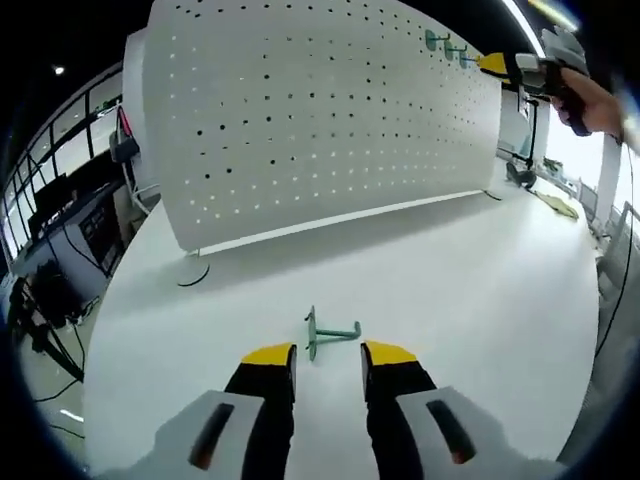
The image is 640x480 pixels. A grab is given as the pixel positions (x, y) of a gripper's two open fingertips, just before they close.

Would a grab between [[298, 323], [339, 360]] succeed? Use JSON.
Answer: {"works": true}

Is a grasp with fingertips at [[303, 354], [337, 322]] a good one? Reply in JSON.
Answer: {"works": false, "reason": "slips"}

